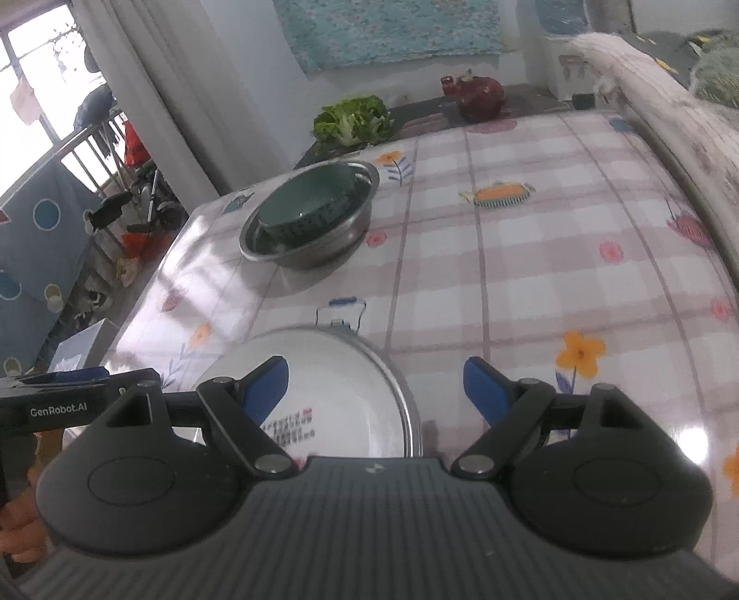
How far away from the viewer does the point at <461, 119> sit in inches? Tell me briefly.
=> 24.5 in or so.
Give me the range from the camera to the point at <369, 53>. In inches, please. Tell me briefly.
=> About 67.5 in from the camera.
How far back from the lens is the point at <655, 180> in inches? Tell me briefly.
=> 10.4 in or so.
Quick check: how far is the point at <181, 189> from the point at <450, 531> in inches? Tell me briefly.
=> About 72.2 in, straight-line.
Estimate the distance that separates the point at <461, 119> and the point at <316, 366>. In inches, please. Tell me briefly.
=> Around 23.1 in.
Given 100 in, is the point at <181, 189> nearer the camera than that?
=> yes
